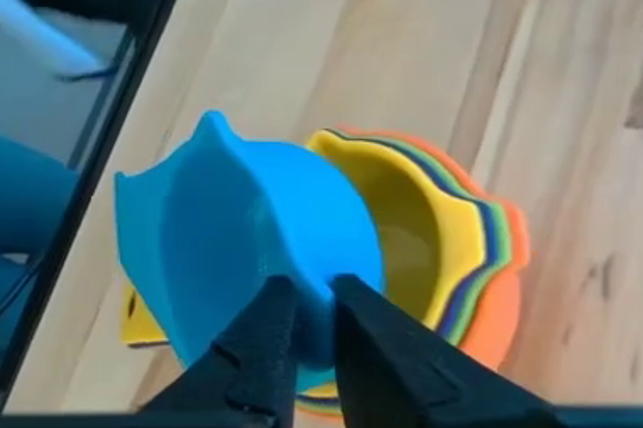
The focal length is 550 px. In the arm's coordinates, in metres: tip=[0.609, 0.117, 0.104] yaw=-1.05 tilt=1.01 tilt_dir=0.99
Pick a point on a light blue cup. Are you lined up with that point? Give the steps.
Light blue cup: pixel (239, 244)
Where the gripper would land, going straight down: (318, 298)
Offset right in the image ≈ -0.014 m
Offset up in the image ≈ 0.012 m
Image right, in the arm's axes = (cos(yaw), sin(yaw)) = (cos(-1.05), sin(-1.05)) = (0.498, -0.867)
Image up, in the arm's axes = (-sin(yaw), cos(yaw)) = (0.867, 0.498)
Move = offset right × image right + offset up × image up = -0.014 × (0.498, -0.867) + 0.012 × (0.867, 0.498) = (0.003, 0.018) m
New position = tip + move = (0.609, 0.117) + (0.003, 0.018) = (0.612, 0.135) m
Length of the move = √(0.003² + 0.018²) = 0.018 m
Lined up (within 0.02 m)? 0.018 < 0.02, so yes
